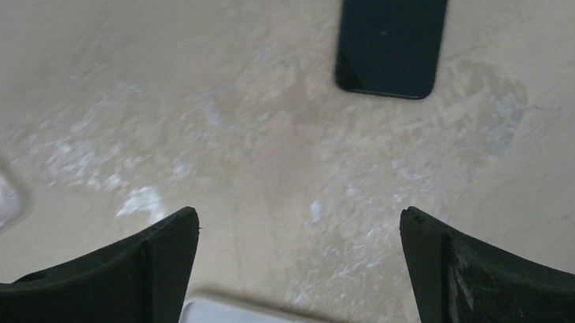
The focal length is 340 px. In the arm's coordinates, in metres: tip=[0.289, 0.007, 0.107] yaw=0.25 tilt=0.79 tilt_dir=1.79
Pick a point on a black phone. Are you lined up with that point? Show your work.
Black phone: at (392, 20)
Where the gripper would land if lowered vertically: (296, 185)
Gap right in the image ≈ 0.065 m
Gap up in the image ≈ 0.114 m
Image right, in the arm's axes = (cos(yaw), sin(yaw)) = (cos(0.25), sin(0.25)) = (0.969, 0.247)
Image up, in the arm's axes = (-sin(yaw), cos(yaw)) = (-0.247, 0.969)
Move = gap right × image right + gap up × image up = 0.065 × (0.969, 0.247) + 0.114 × (-0.247, 0.969) = (0.035, 0.127) m
Goal = tip + move = (0.289, 0.007) + (0.035, 0.127) = (0.324, 0.134) m
Length of the move = √(0.035² + 0.127²) = 0.132 m
Lined up (within 0.02 m)? 0.132 ≥ 0.02, so no
